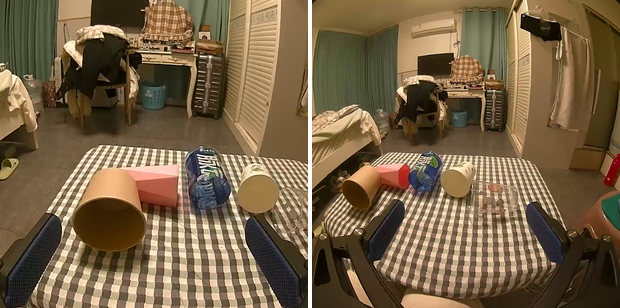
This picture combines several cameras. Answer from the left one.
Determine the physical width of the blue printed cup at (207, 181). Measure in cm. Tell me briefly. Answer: Around 6 centimetres, I'd say.
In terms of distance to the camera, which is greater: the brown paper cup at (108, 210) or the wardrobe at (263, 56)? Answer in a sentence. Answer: The wardrobe is more distant.
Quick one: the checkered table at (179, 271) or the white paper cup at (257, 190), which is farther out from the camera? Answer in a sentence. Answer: The farther one is the white paper cup.
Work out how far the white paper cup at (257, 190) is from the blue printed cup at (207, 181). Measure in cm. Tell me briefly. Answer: ~9 centimetres
